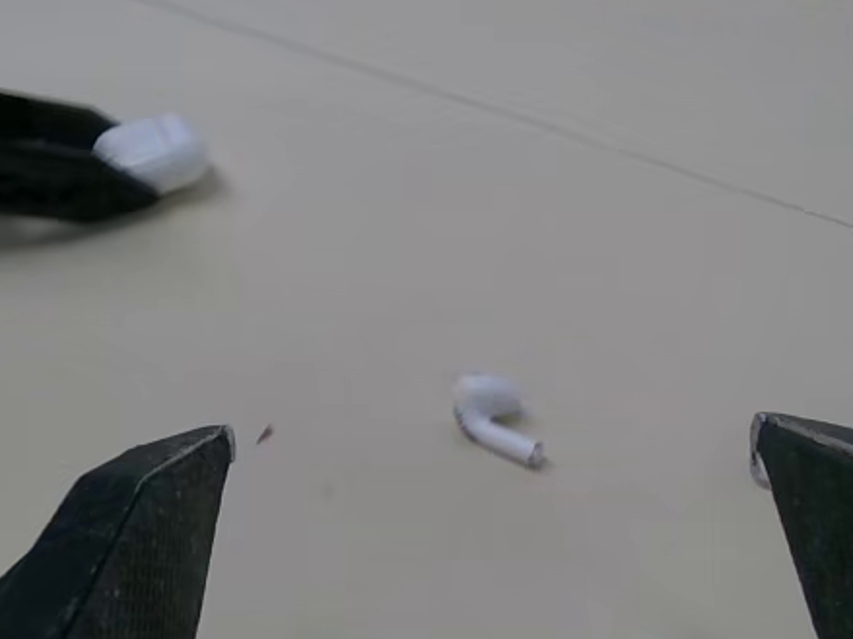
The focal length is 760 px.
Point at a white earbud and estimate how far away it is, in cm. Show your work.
Pixel: (484, 397)
Endpoints: (474, 376), (511, 459)
Size in pixels = √((511 − 474)² + (459 − 376)²) = 91 px
True size ≈ 2.5 cm
Depth = focal length × true size ÷ size in pixels = 760 × 2.5 ÷ 91 = 20.9 cm
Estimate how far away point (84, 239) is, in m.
0.29
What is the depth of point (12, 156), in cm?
27.6
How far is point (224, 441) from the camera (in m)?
0.10
